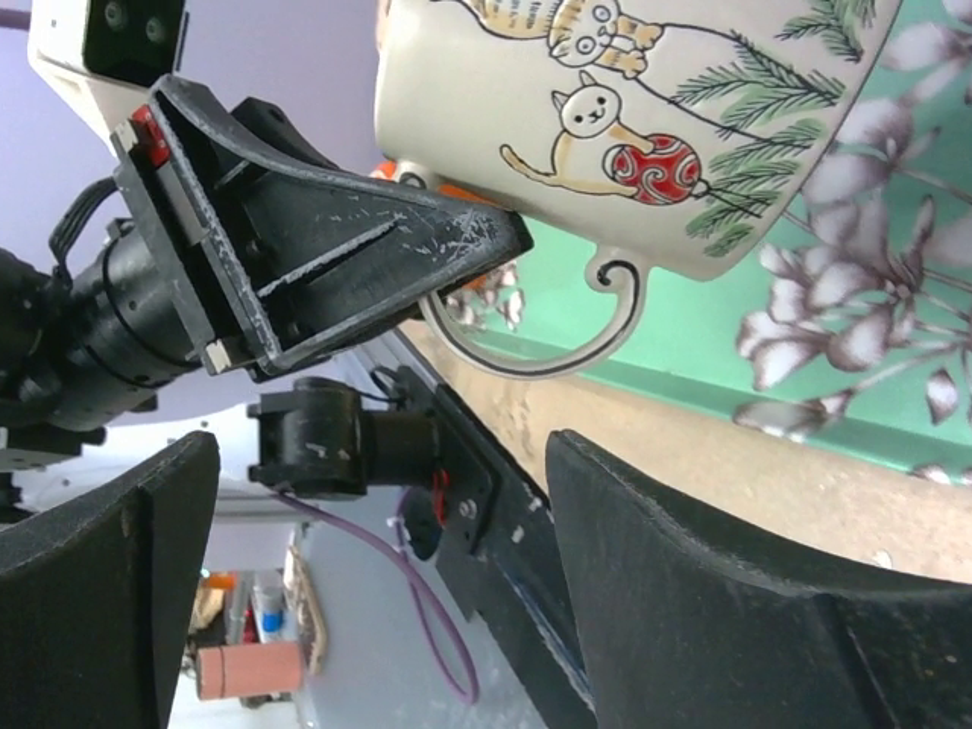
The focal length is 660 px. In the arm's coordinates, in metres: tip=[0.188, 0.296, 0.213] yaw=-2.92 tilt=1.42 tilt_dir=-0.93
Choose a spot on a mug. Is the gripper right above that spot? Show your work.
Mug: pixel (629, 122)
Spot straight below the gripper: (908, 464)
Error right in the image ≈ 0.023 m (measured in the arm's xy plane; from this camera angle, the point appears left of the landing spot)
Error up in the image ≈ 0.081 m
Image right, in the arm's axes = (cos(yaw), sin(yaw)) = (cos(-2.92), sin(-2.92)) = (-0.976, -0.220)
Image up, in the arm's axes = (-sin(yaw), cos(yaw)) = (0.220, -0.976)
Move = error right × image right + error up × image up = 0.023 × (-0.976, -0.220) + 0.081 × (0.220, -0.976) = (-0.005, -0.084) m
Target = tip + move = (0.188, 0.296) + (-0.005, -0.084) = (0.183, 0.212) m
Length of the move = √((-0.005)² + (-0.084)²) = 0.084 m
Lined up (within 0.02 m)? 0.084 ≥ 0.02, so no
